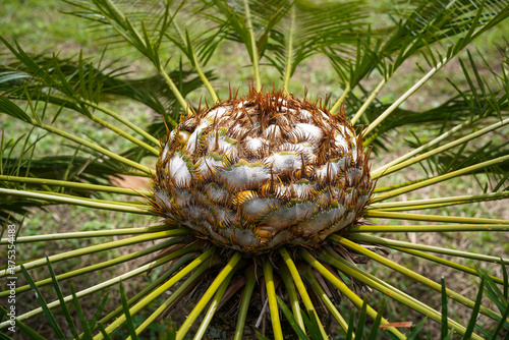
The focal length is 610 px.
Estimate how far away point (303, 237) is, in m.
1.02
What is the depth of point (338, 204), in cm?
101.2
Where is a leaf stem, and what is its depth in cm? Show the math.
Location: (411, 274)
Endpoints: (332, 235), (499, 317)
Size in pixels = √((499 - 332)² + (317 - 235)²) = 186 px
Actual size ≈ 29.0 cm
Depth = focal length · actual size / size in pixels = 610 · 29.0 / 186 = 95.1 cm
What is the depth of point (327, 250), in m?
1.08
